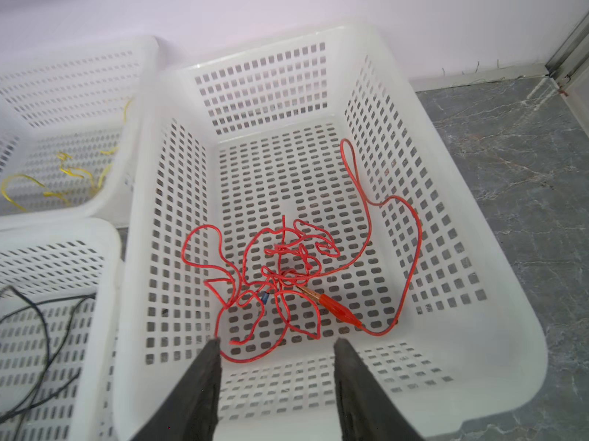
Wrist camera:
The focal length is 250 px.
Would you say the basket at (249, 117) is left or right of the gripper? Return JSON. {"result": "left"}
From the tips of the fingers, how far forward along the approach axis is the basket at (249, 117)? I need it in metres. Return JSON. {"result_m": 0.303}
